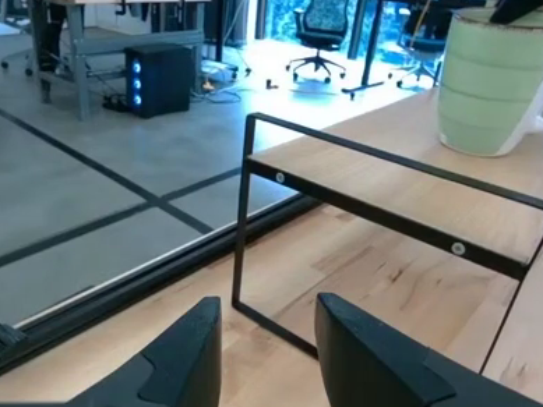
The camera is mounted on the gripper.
TCP to the green mug near <507, 59>, side/vertical/depth components? 19.7 cm right, 6.5 cm up and 25.8 cm forward.
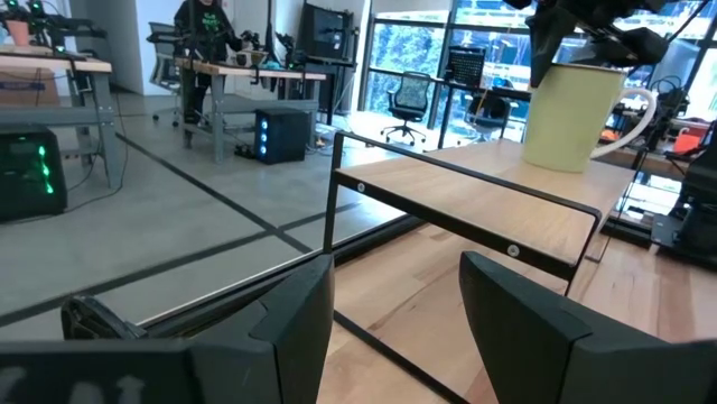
TCP to the green mug, side/vertical/depth components? 24.0 cm right, 3.5 cm up and 34.3 cm forward.
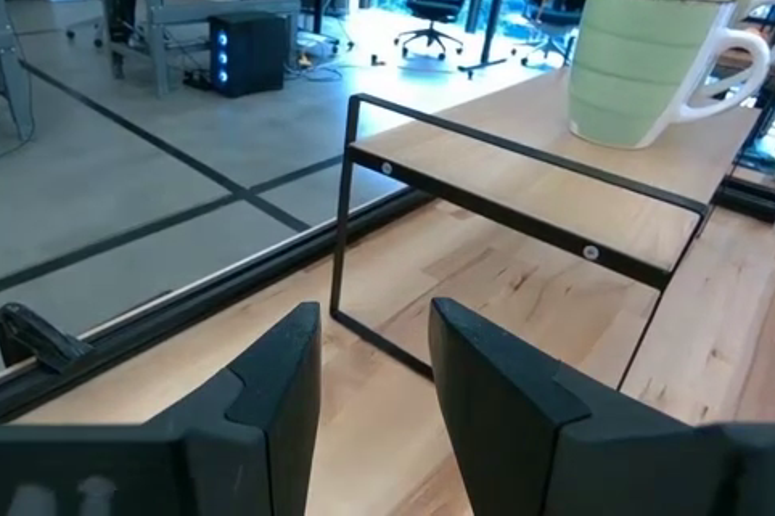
TCP to the green mug near <653, 39>, side/vertical/depth components? 19.9 cm right, 5.8 cm up and 25.8 cm forward.
